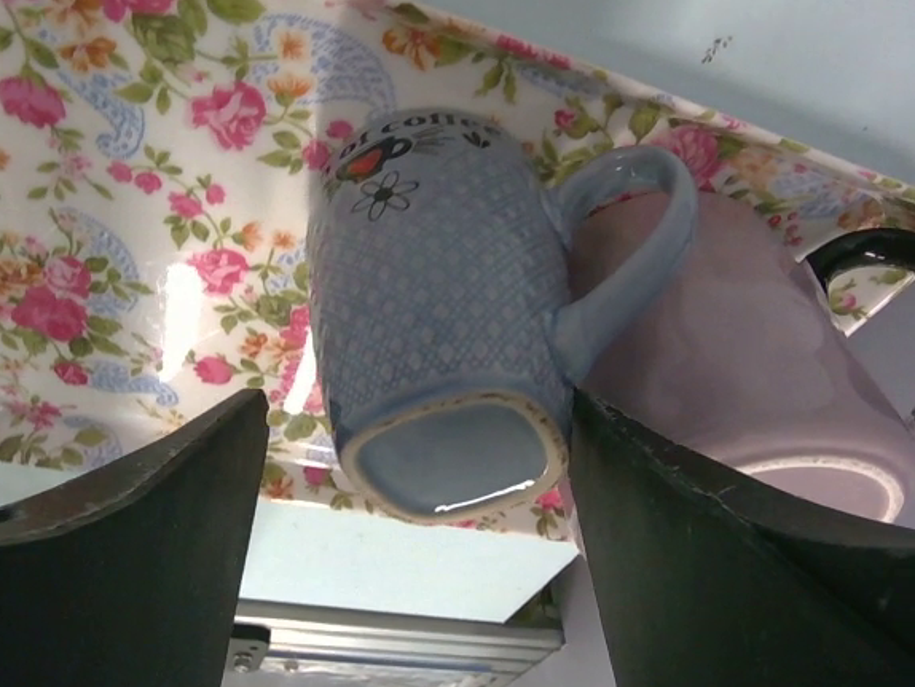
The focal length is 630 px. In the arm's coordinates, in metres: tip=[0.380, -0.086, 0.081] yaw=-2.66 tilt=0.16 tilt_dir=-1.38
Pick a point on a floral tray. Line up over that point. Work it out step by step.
Floral tray: at (129, 109)
Where the gripper would land: (413, 399)
Offset right in the image ≈ -0.070 m
Offset up in the image ≈ 0.049 m
Image right, in the arm's axes = (cos(yaw), sin(yaw)) = (cos(-2.66), sin(-2.66)) = (-0.886, -0.463)
Image up, in the arm's axes = (-sin(yaw), cos(yaw)) = (0.463, -0.886)
Move = offset right · image right + offset up · image up = -0.070 · (-0.886, -0.463) + 0.049 · (0.463, -0.886) = (0.085, -0.011) m
Target = tip + move = (0.380, -0.086) + (0.085, -0.011) = (0.465, -0.097) m
Length of the move = √(0.085² + (-0.011)²) = 0.086 m
Lined up before moving (within 0.02 m)? 0.086 ≥ 0.02, so no
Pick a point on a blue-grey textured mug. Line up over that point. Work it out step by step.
Blue-grey textured mug: at (451, 337)
Where the gripper would land: (413, 399)
Offset right in the image ≈ 0.007 m
Offset up in the image ≈ 0.035 m
Image right, in the arm's axes = (cos(yaw), sin(yaw)) = (cos(-2.66), sin(-2.66)) = (-0.886, -0.463)
Image up, in the arm's axes = (-sin(yaw), cos(yaw)) = (0.463, -0.886)
Move = offset right · image right + offset up · image up = 0.007 · (-0.886, -0.463) + 0.035 · (0.463, -0.886) = (0.010, -0.034) m
Target = tip + move = (0.380, -0.086) + (0.010, -0.034) = (0.390, -0.120) m
Length of the move = √(0.010² + (-0.034)²) = 0.035 m
Lined up before moving (within 0.02 m)? 0.035 ≥ 0.02, so no
